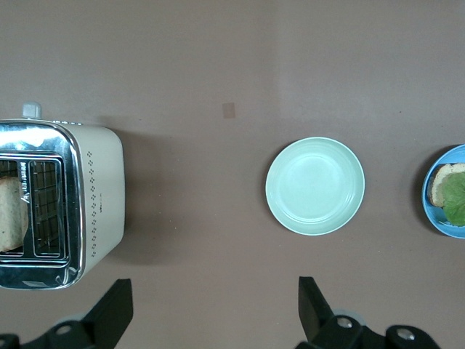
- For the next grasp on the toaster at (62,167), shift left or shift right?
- Left.
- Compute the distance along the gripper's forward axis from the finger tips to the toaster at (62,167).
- 227 mm.
